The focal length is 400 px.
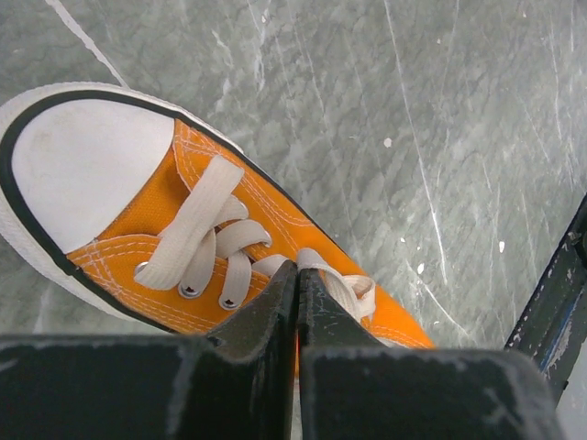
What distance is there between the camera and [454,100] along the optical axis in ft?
0.99

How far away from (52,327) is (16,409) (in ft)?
0.53

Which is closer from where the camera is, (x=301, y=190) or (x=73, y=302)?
(x=73, y=302)

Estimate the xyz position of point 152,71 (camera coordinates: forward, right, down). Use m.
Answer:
(0.189, -0.066, -0.069)

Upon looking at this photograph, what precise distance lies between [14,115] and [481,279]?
1.065ft

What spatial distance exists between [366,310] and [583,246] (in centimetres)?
36.5

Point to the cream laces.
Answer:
(204,220)

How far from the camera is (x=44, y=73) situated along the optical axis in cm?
16.8

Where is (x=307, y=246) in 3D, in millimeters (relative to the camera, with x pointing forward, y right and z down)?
(191, 7, 13)

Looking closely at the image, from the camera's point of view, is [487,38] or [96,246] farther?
[487,38]

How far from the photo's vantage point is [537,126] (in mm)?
368

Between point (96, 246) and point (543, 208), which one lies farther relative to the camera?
point (543, 208)

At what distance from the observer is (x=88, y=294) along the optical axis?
0.15 meters

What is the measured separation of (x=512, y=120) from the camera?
1.134ft

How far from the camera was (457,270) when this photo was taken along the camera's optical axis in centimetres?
30.7

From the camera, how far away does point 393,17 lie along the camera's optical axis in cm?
26.8

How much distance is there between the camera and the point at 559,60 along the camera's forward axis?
1.283 ft

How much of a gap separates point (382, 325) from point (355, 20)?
18.9cm
